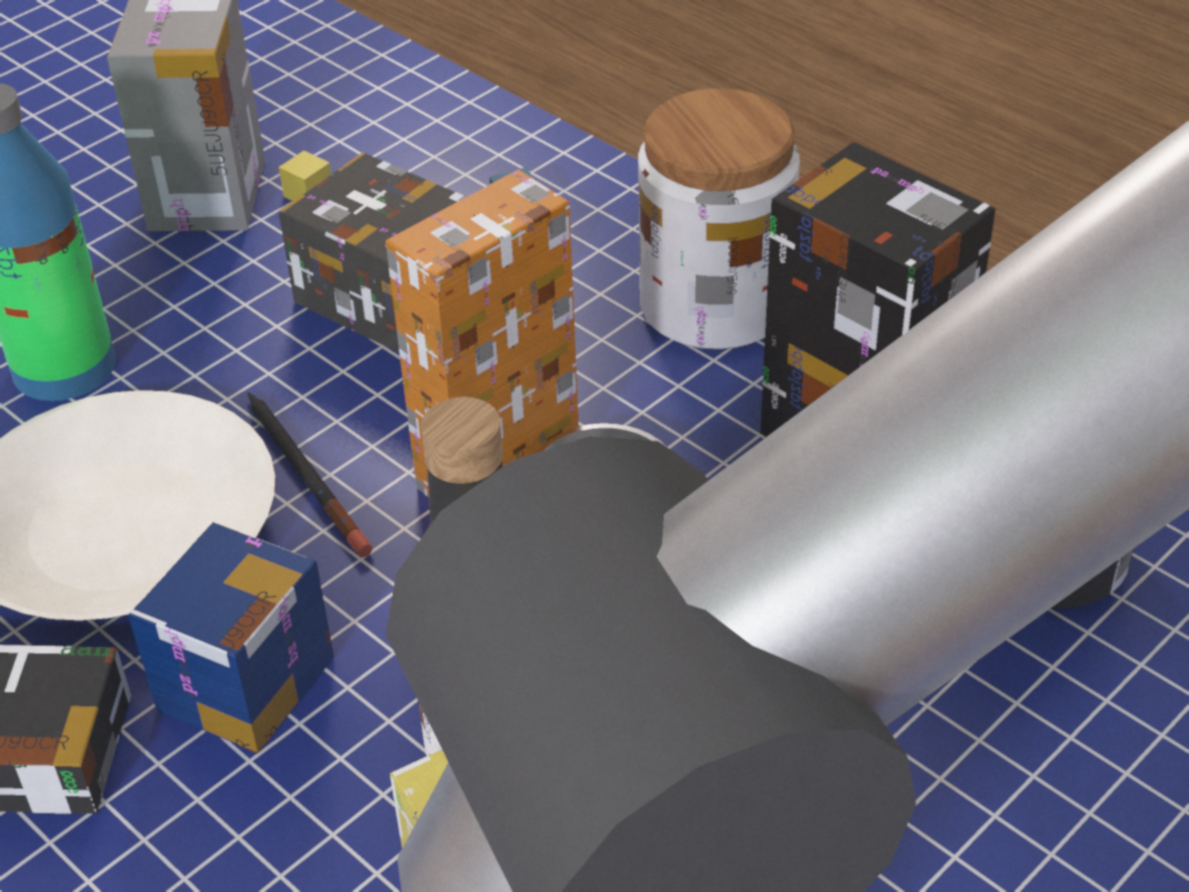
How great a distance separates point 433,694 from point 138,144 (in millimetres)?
747

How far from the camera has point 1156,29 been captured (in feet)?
8.680

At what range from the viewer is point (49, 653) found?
89.0cm

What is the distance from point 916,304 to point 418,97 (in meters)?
0.510

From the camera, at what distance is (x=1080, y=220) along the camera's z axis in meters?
0.455

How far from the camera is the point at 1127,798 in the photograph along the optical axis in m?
0.859

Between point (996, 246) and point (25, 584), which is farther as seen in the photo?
point (996, 246)

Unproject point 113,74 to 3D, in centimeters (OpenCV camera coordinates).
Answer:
(-28.4, -21.9, 111.5)

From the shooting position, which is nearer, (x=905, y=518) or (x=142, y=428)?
(x=905, y=518)

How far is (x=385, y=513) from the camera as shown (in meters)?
1.005

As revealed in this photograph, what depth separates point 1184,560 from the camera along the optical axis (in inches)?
38.01

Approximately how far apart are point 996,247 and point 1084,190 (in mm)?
171

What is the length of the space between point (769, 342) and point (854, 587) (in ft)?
1.828

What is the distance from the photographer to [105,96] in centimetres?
131.0

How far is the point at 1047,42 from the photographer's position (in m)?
2.628

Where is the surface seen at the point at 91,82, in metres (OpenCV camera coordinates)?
(-0.353, -0.255, 1.323)

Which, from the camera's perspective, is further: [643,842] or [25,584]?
[25,584]
